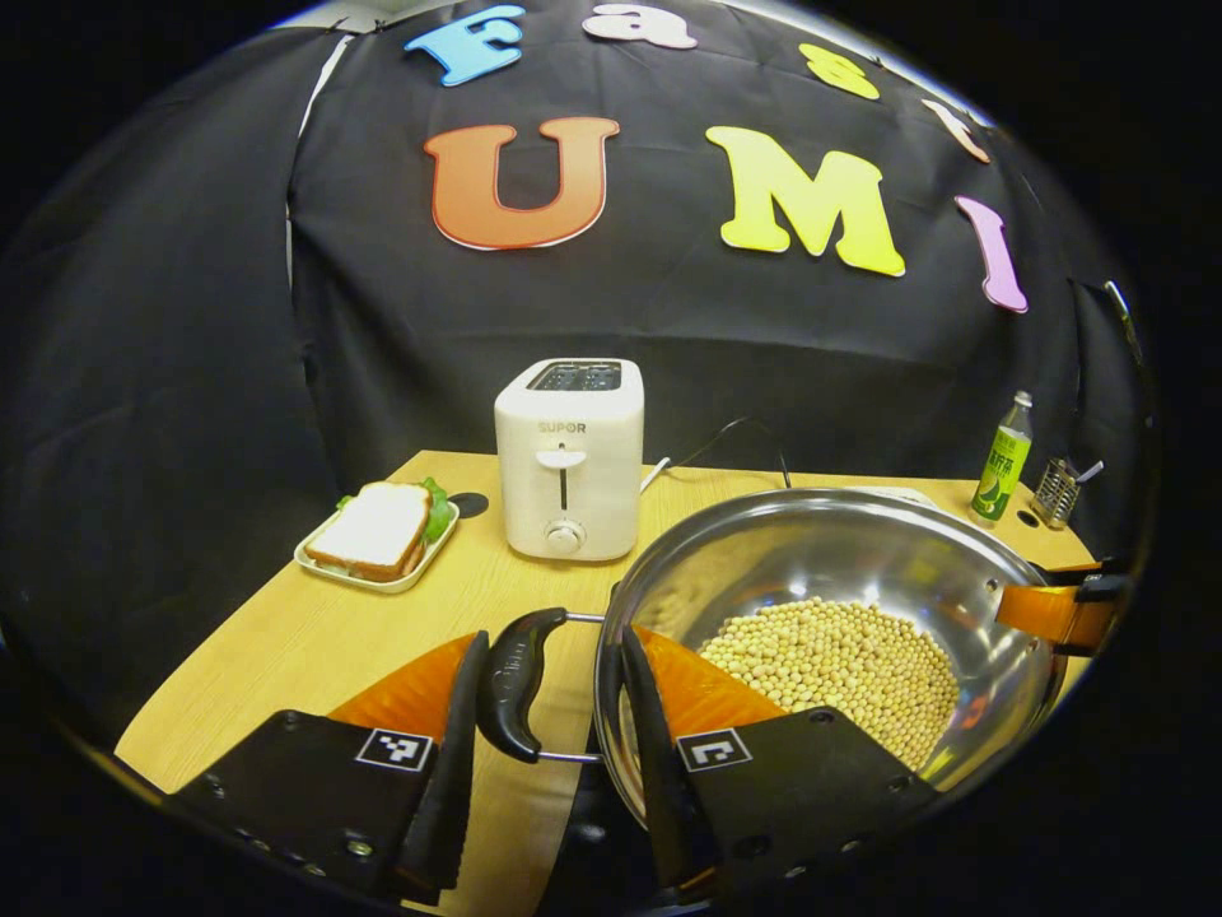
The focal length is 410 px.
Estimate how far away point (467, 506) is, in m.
0.442
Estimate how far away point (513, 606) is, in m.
0.296
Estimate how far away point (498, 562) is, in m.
0.349
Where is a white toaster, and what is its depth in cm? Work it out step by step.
Position in the image: (573, 403)
Edge pixels: (499, 459), (640, 459)
Apparent size = 640 - 499 = 141 px
Real size ≈ 11.1 cm
Depth = focal length × real size / apparent size = 410 × 11.1 / 141 = 32.3 cm
